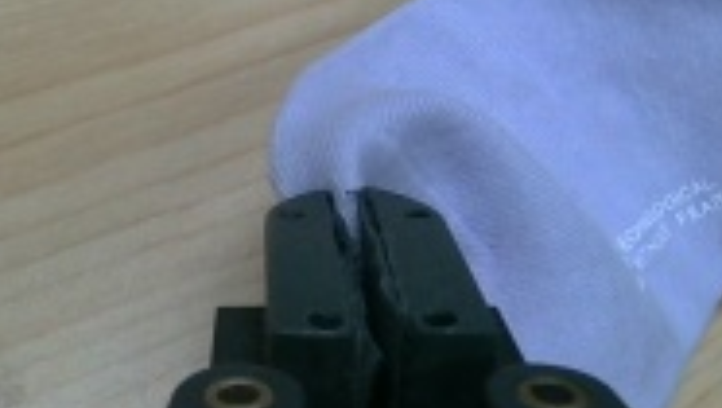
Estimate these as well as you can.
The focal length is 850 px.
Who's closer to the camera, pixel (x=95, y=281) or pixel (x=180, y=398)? pixel (x=180, y=398)
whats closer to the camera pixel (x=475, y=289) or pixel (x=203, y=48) pixel (x=475, y=289)
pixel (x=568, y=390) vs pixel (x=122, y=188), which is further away pixel (x=122, y=188)
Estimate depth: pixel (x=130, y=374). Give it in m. about 0.149 m
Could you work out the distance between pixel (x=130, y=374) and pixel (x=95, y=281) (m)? about 0.020 m
